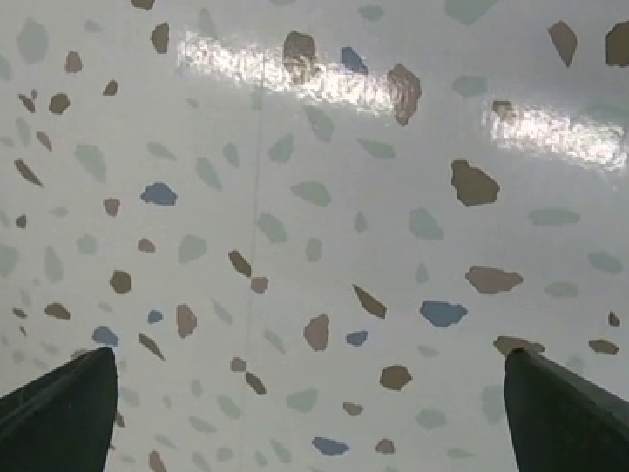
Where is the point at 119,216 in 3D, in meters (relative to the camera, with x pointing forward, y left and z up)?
(0.325, 0.092, 0.009)

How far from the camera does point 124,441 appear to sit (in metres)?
0.40

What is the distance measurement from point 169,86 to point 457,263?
13.5 cm

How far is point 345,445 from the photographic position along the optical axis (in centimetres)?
32.8

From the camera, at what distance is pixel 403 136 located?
25.0 cm

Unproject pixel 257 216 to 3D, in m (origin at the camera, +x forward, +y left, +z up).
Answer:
(0.292, 0.024, 0.008)

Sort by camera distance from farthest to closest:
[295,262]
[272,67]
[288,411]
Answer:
[288,411] > [295,262] > [272,67]

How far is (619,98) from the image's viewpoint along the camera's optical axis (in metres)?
0.21

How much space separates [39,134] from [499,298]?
0.22 meters

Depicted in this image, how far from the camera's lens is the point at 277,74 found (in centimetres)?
26.0

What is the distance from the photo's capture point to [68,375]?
12.1 cm

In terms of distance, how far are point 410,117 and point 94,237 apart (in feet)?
0.57

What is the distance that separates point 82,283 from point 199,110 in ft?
0.42

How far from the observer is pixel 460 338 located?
27.6cm

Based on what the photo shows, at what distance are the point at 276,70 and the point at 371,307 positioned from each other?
10.3cm

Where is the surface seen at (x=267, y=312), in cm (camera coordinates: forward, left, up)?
(31.2, 2.2, -3.5)

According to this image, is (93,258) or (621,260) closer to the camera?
(621,260)

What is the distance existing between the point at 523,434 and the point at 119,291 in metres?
0.26

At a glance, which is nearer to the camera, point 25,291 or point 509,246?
point 509,246

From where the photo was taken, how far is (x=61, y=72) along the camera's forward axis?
30.2cm

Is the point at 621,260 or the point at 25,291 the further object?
the point at 25,291

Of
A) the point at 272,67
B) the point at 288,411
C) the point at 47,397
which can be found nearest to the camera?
the point at 47,397

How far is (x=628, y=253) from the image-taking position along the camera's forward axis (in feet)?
0.77
